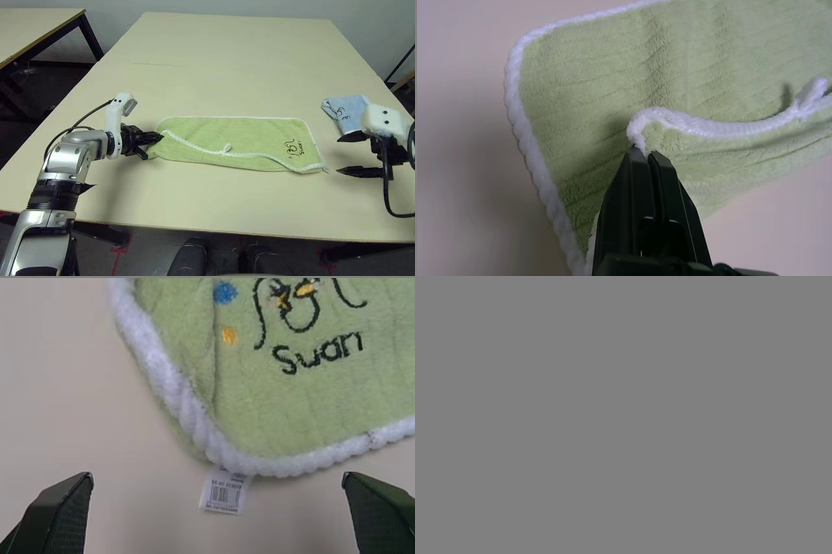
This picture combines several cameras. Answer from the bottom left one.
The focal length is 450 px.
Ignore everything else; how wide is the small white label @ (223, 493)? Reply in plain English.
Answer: roughly 20 mm
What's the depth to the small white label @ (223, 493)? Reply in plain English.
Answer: Around 205 mm.
